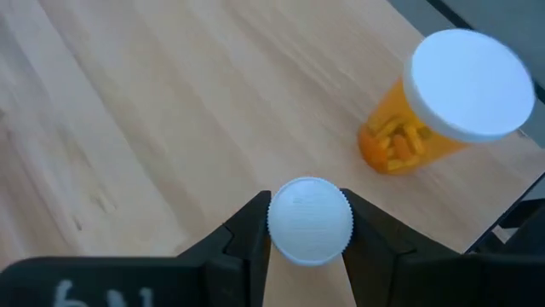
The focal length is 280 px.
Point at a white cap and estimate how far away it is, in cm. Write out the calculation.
Pixel: (309, 217)
Edges: (309, 177), (309, 265)
Size in the image = 265 - 177 = 88 px
True size ≈ 2.5 cm
Distance = focal length · true size / size in the image = 280 · 2.5 / 88 = 8.0 cm
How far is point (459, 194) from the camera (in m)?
0.151
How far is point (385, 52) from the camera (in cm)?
17.9
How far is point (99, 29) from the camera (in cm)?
17.1
